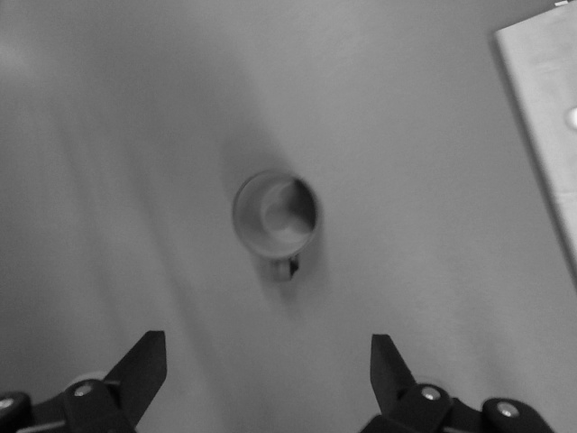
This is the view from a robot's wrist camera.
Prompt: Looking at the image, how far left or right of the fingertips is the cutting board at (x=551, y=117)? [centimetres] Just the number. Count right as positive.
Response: +27.7

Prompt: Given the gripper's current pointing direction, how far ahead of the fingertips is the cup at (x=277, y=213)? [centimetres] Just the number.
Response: 25.0

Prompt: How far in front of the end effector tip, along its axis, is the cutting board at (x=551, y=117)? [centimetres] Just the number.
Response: 20.5

